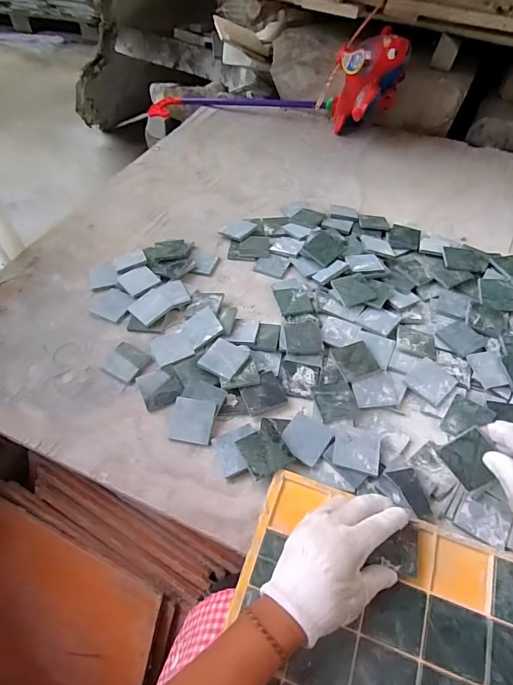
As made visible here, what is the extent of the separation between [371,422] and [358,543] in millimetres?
165

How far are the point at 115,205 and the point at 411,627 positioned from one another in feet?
2.38

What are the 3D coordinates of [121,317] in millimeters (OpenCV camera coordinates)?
(-189, -35, 562)

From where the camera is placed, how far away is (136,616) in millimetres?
514

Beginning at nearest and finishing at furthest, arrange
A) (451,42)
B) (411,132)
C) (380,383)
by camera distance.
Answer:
(380,383), (451,42), (411,132)

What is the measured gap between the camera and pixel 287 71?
0.94 m

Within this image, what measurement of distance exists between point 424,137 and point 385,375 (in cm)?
68.9

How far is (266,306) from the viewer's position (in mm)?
600

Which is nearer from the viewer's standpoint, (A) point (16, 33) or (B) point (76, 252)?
(B) point (76, 252)

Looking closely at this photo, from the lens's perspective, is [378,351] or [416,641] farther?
[378,351]

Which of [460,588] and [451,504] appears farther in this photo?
[451,504]

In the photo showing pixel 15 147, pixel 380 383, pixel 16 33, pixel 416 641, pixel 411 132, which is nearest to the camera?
pixel 416 641

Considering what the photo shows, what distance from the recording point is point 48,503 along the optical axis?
1.916 ft

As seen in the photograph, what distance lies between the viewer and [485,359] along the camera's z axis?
1.685 ft

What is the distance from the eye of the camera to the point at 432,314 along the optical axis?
1.906ft

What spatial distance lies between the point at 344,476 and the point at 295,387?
12.2 cm

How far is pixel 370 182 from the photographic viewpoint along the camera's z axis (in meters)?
0.79

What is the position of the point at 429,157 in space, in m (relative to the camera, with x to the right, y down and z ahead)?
(0.370, -0.396, 0.862)

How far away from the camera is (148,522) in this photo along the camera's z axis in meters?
0.56

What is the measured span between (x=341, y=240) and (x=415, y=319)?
0.566ft

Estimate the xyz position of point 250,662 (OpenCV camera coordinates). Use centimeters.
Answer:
(-0.4, 23.1, 29.1)

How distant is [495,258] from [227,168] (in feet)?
1.69

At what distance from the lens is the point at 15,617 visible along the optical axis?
0.60 m
